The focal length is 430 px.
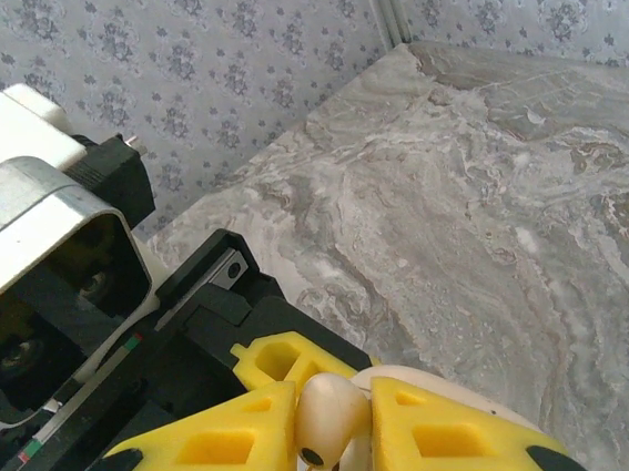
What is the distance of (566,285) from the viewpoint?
1.103 ft

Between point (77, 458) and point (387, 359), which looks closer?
point (77, 458)

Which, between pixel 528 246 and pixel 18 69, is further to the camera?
pixel 18 69

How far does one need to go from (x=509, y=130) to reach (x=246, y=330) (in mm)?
459

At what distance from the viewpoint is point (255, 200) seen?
0.607 meters

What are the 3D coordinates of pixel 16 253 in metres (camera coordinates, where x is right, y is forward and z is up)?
(-0.049, 0.073, -0.003)

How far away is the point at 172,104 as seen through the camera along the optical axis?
65.0 cm

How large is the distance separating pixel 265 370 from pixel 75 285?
0.184 feet

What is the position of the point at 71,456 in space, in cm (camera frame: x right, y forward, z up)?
(-6.2, 11.2, -5.7)

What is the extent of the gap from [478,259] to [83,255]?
35.9 cm

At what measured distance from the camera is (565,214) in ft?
1.249

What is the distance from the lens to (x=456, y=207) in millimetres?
441

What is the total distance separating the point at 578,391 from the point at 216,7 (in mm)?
639

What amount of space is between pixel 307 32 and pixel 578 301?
0.587 m

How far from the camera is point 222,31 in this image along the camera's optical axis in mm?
643

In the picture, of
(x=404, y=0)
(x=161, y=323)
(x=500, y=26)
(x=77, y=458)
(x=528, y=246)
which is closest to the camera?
(x=77, y=458)

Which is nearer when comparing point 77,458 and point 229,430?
point 229,430

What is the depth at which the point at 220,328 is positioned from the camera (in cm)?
12.6

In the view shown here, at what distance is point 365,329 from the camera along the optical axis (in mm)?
389

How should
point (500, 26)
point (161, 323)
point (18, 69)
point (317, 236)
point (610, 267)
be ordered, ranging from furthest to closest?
point (500, 26), point (18, 69), point (317, 236), point (610, 267), point (161, 323)

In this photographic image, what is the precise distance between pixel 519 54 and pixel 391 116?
0.192 meters

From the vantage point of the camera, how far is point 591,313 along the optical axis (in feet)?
1.029

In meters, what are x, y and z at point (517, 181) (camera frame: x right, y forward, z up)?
(0.206, 0.431, 0.055)
